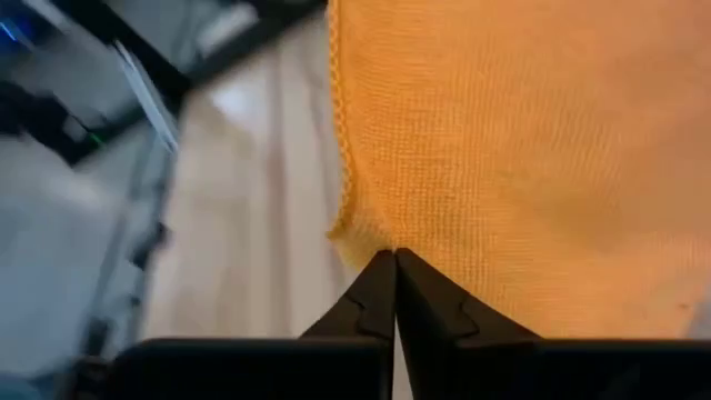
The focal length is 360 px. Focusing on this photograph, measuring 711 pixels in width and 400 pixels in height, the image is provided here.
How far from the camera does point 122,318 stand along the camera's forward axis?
0.368 m

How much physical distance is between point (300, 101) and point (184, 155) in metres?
0.191

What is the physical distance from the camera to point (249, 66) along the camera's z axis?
53.5 centimetres

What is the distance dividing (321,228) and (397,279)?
8.86 inches

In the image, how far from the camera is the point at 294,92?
0.438 metres

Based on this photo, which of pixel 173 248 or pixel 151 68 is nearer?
pixel 173 248

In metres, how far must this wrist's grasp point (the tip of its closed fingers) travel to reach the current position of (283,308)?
0.201

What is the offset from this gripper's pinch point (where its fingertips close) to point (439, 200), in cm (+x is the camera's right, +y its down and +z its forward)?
(2.0, -1.9, 2.6)

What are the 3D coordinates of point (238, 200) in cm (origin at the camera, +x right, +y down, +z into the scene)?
(-12.8, -0.1, 38.6)

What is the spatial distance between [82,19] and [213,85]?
173mm

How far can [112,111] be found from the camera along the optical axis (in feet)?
2.106

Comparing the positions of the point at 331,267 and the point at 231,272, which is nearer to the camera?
the point at 331,267

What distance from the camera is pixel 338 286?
0.273m

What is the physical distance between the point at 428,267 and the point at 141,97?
0.556 metres

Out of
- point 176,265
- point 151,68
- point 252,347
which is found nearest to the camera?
point 252,347

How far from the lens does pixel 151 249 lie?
0.417m

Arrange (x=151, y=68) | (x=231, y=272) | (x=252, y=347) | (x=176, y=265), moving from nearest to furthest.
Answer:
(x=252, y=347), (x=231, y=272), (x=176, y=265), (x=151, y=68)

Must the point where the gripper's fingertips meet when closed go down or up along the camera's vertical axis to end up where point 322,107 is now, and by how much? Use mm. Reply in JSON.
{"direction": "up", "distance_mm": 123}

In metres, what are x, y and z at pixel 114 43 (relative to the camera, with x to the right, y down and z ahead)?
(-0.331, -0.216, 0.486)

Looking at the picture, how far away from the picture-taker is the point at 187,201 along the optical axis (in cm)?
43.2

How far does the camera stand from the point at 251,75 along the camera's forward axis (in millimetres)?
517

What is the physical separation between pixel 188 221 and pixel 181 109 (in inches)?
10.00

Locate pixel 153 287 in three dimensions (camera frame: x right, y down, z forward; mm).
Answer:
(-217, 91, 380)

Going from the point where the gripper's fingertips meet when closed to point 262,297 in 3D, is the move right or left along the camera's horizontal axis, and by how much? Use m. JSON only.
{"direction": "left", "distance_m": 0.090}

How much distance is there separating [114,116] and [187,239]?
394 millimetres

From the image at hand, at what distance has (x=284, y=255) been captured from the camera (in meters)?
0.314
